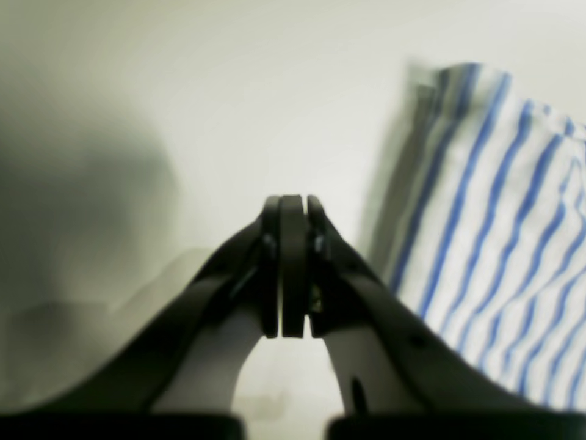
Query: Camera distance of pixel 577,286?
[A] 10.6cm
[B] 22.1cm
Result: B
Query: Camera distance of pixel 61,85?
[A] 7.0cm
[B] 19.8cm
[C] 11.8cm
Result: B
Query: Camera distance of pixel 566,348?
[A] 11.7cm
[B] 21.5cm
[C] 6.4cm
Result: B
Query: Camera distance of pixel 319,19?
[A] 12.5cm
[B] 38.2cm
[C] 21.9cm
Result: C
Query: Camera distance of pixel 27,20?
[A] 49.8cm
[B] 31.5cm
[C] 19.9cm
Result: C
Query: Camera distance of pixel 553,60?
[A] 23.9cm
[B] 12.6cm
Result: A
